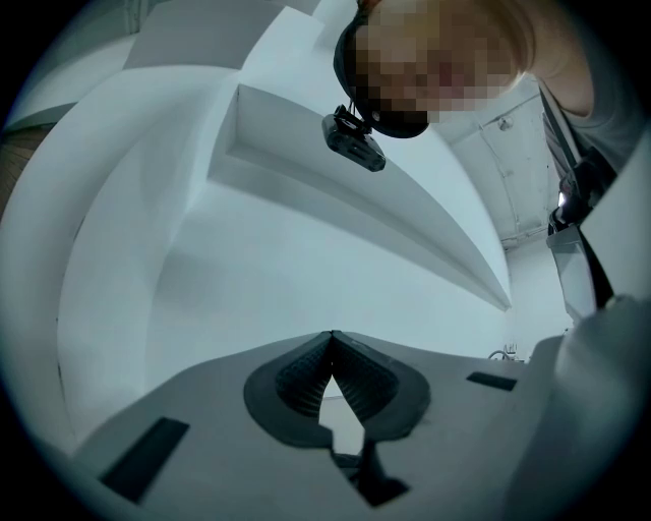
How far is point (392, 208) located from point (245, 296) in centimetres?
49.5

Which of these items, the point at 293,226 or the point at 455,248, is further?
the point at 455,248

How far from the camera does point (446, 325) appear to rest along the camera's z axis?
1.937 feet

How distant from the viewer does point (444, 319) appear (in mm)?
587

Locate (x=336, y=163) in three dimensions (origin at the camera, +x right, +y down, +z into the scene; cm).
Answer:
(2.4, -24.6, 35.6)

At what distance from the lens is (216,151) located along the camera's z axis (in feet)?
0.803

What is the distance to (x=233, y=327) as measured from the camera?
254mm

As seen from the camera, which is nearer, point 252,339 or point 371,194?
point 252,339

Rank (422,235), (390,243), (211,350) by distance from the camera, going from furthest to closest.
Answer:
(422,235) → (390,243) → (211,350)

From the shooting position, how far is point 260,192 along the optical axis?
0.333m

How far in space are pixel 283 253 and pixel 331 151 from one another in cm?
26.9

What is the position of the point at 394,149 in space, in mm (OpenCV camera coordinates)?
(198, -325, 374)

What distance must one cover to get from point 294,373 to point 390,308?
1.451 ft

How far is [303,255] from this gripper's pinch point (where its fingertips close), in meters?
0.256

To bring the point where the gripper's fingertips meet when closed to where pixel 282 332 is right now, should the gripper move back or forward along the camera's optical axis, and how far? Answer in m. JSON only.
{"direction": "forward", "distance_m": 0.183}

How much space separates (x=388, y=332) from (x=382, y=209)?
0.399m

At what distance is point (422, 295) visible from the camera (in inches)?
21.01

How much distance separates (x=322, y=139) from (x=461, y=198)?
77.8 centimetres

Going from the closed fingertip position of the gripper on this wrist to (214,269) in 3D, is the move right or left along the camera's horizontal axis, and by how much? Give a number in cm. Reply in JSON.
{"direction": "left", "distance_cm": 22.5}

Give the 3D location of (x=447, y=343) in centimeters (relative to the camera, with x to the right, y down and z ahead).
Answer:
(58.1, 40.6, 57.6)

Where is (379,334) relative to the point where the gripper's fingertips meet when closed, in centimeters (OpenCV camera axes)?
(14.5, 16.2, 29.4)

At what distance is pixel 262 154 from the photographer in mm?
349

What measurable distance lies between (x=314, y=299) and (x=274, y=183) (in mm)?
301

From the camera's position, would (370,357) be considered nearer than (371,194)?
Yes

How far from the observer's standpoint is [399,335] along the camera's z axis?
17.19 inches

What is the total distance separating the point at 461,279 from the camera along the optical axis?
76.7 centimetres

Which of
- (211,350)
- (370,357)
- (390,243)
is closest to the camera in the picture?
(370,357)
